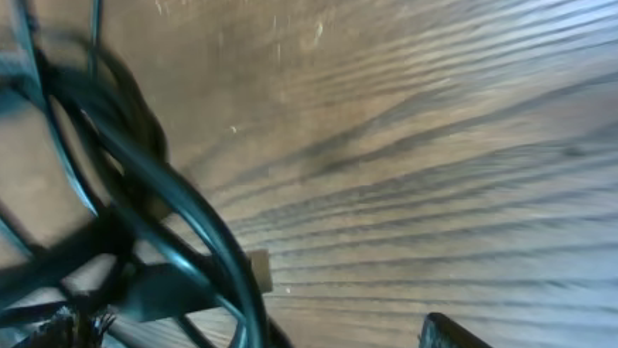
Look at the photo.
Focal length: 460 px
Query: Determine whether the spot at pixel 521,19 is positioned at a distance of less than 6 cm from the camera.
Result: no
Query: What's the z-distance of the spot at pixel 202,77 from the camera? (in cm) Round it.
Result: about 22 cm
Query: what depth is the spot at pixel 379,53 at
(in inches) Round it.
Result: about 6 in
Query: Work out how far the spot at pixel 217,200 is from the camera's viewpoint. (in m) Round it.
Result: about 0.24 m
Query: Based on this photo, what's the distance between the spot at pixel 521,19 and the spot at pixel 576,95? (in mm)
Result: about 25 mm
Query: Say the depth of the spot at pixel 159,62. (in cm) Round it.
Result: about 24 cm
